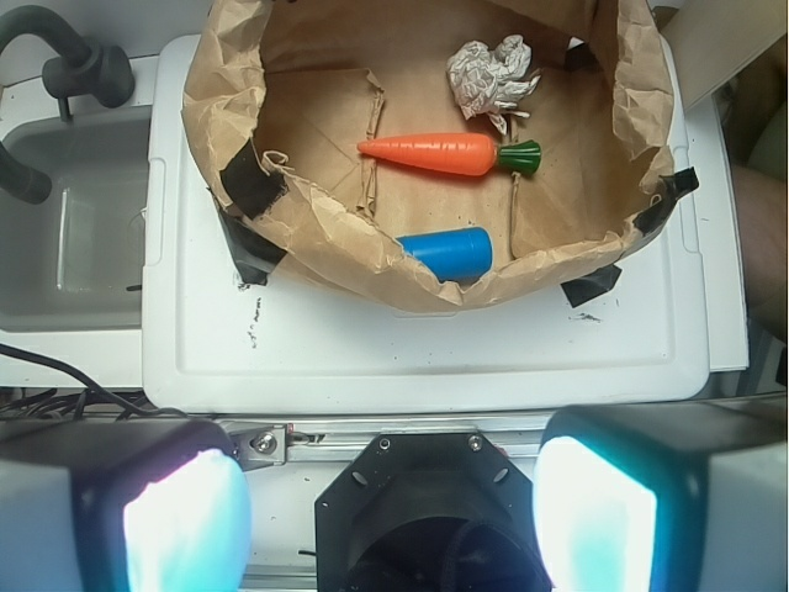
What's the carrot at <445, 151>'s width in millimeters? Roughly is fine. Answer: It's about 28 mm across.
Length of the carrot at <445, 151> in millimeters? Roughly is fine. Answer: around 126 mm
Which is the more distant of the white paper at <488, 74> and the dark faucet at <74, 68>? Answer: That would be the dark faucet.
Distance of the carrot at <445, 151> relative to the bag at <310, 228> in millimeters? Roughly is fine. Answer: I get 148 mm.
